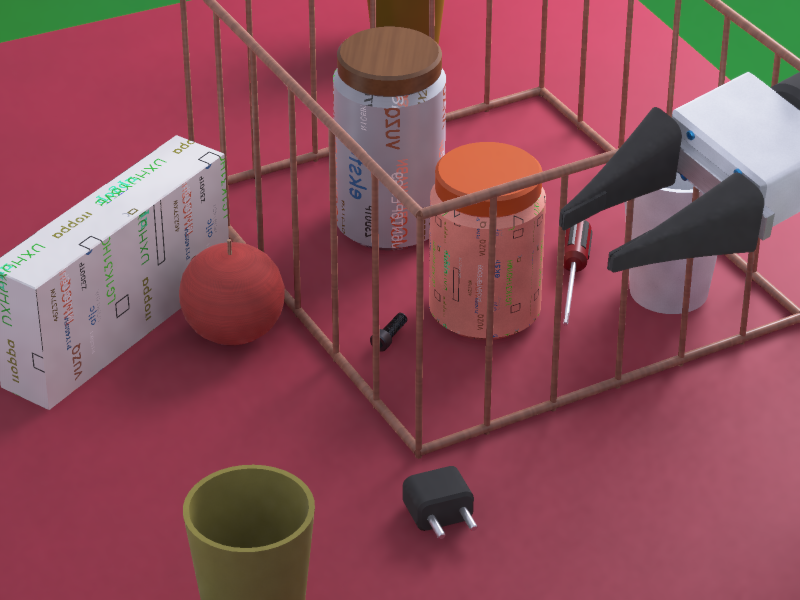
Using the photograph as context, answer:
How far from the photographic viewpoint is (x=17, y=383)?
4.508 feet

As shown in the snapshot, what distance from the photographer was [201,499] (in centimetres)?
116.7

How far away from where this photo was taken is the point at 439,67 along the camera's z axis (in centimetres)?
144.6

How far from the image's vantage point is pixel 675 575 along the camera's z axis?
4.117 feet

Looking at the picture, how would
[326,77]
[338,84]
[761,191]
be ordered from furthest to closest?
[326,77]
[338,84]
[761,191]

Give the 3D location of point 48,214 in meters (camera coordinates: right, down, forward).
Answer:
(-0.235, -0.057, 1.538)

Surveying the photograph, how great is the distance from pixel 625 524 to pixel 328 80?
20.31 inches

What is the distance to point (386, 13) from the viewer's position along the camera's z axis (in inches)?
66.10

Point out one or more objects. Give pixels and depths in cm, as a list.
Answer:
- plug [439,499]: 127.3 cm

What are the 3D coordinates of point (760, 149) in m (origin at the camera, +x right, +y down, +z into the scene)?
(0.174, -0.073, 1.113)

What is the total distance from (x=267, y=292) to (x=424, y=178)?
5.72 inches

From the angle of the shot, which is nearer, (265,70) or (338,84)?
(338,84)

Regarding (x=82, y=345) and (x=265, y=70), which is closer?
(x=82, y=345)

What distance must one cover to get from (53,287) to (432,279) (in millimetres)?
238

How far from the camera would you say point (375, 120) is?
144.0 cm

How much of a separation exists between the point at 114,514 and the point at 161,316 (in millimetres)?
180

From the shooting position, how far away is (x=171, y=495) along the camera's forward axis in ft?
4.291

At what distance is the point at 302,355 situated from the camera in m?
1.413
